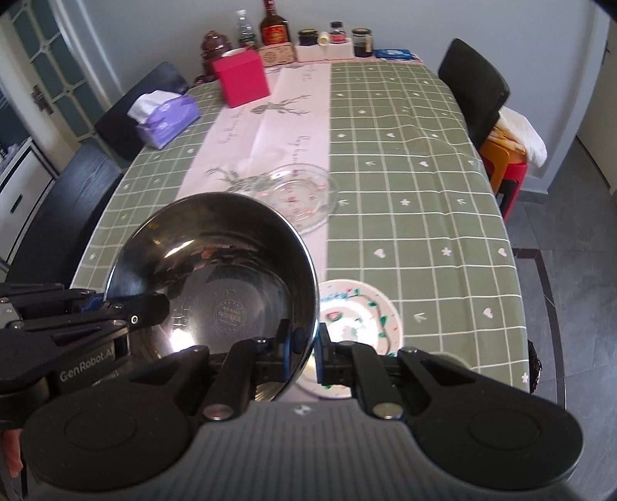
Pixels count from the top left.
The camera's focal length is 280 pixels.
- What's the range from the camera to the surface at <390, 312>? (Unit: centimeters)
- 34.3 centimeters
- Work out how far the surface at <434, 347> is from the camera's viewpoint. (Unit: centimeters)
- 32.1 centimeters
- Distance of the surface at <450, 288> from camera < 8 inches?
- No
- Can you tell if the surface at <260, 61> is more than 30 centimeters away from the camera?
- Yes
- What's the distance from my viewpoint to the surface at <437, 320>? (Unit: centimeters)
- 33.8 centimeters
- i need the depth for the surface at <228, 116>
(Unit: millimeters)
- 668 millimeters
